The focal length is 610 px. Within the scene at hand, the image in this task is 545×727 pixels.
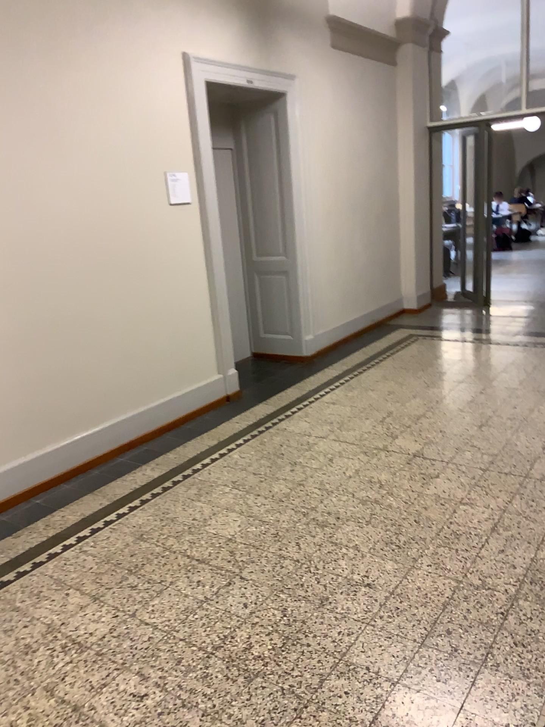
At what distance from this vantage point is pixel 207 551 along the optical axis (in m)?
2.72

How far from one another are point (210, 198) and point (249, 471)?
2.08 metres

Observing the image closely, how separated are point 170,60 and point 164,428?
2.49m

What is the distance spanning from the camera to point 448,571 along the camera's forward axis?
96.0 inches

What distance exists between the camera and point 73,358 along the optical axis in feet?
11.9

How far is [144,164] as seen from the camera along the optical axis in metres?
3.93

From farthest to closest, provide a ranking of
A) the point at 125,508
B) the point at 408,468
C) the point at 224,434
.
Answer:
the point at 224,434, the point at 408,468, the point at 125,508

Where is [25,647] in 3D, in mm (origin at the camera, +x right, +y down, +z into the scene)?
(-889, 1056, 2193)

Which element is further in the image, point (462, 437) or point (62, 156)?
point (462, 437)

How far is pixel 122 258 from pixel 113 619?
2267 millimetres

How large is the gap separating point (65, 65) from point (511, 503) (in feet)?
10.9

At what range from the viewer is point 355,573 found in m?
2.47

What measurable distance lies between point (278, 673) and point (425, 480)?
1.53m

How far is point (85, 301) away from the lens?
12.0 ft

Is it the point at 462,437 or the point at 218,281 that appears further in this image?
the point at 218,281

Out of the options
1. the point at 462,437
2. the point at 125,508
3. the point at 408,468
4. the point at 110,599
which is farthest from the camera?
the point at 462,437

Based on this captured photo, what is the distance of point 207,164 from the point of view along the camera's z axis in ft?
14.5

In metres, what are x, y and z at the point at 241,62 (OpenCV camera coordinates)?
(-0.23, -2.25, 4.65)

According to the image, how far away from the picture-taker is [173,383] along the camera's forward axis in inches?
171

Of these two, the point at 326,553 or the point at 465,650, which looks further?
the point at 326,553

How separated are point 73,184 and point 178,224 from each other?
2.93 ft

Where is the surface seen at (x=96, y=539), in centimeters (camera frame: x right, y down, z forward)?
(-83, 87, 288)

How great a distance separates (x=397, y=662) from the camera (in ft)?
6.53
